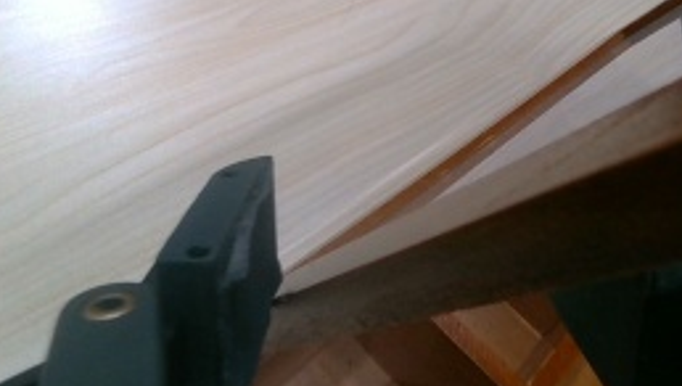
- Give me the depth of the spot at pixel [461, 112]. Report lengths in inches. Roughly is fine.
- Roughly 13 inches from the viewpoint.
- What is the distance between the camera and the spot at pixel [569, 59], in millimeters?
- That's 381 millimeters.
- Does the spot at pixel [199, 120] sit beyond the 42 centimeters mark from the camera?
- nope
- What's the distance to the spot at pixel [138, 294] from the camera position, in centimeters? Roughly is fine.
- Around 7 centimeters.
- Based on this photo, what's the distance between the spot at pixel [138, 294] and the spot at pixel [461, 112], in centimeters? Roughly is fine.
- That's roughly 27 centimeters.
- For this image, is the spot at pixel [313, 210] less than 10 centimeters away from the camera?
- nope
